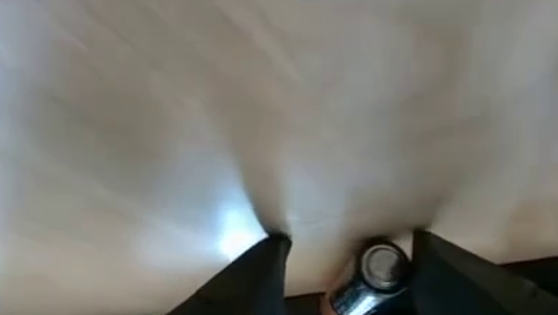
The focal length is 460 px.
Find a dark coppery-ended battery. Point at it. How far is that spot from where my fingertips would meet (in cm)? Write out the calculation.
Where the fingertips would meet: pixel (347, 248), depth ≈ 10.9 cm
Dark coppery-ended battery: pixel (370, 282), depth ≈ 10.4 cm
Ahead = object depth − fingertip depth = 10.4 − 10.9 = -0.5 cm
Right of the fingertips ≈ 0.5 cm
Down from the fingertips ≈ 0.7 cm
Straight-line distance = √(ahead² + right² + down²) = √((-0.5)² + 0.5² + 0.7²) = 1.0 cm
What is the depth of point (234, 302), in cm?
7.0
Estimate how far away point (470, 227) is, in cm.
9.6
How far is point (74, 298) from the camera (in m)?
0.142
